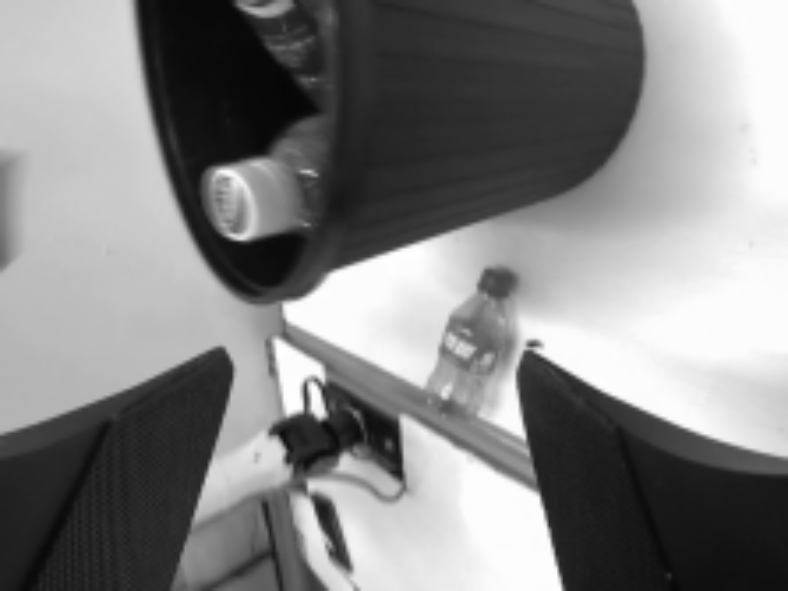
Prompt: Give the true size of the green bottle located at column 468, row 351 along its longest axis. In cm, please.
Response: Around 16.3 cm.

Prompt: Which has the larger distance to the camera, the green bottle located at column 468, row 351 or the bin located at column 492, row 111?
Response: The green bottle.

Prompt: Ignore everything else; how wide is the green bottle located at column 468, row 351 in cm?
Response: Around 6.1 cm.

